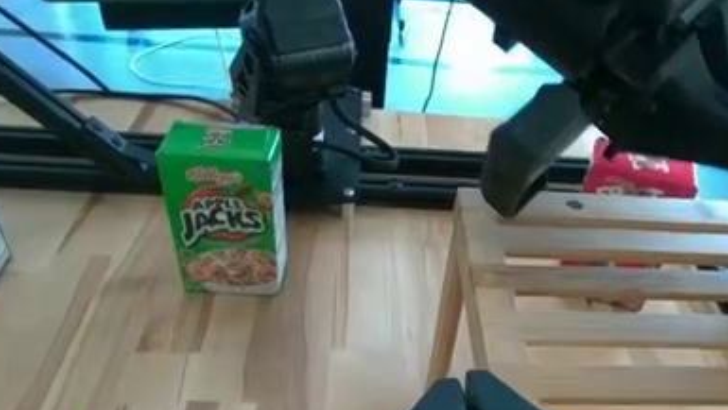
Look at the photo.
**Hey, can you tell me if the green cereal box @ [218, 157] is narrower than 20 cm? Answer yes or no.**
Yes

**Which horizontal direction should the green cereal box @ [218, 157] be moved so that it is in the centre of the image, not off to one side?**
Right

